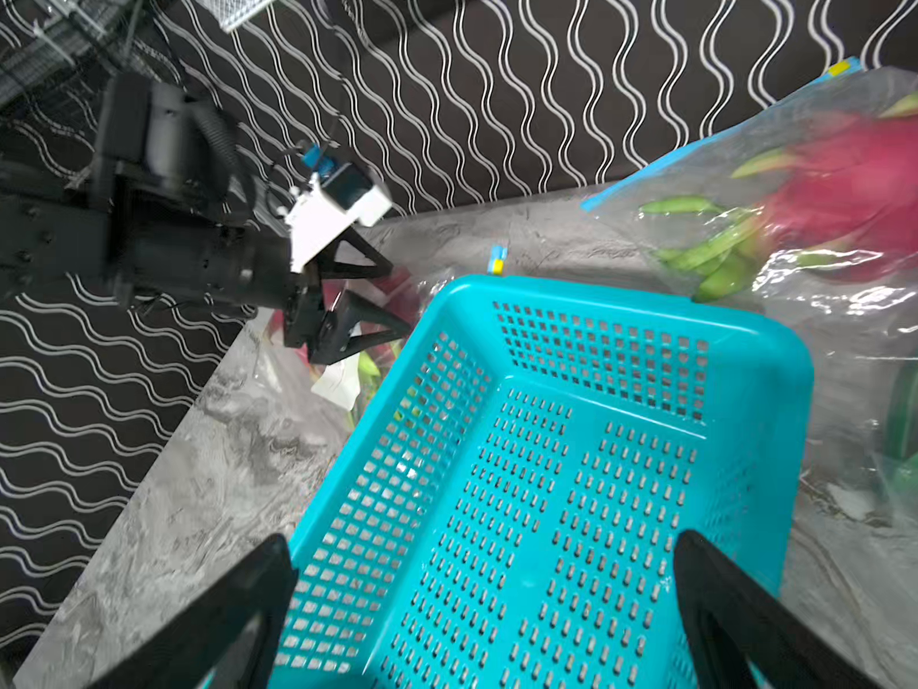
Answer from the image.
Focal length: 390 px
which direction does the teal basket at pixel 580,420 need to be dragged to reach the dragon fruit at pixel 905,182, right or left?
Right
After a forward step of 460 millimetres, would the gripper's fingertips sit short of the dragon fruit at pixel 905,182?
Nope
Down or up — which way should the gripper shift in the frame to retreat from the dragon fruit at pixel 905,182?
Down
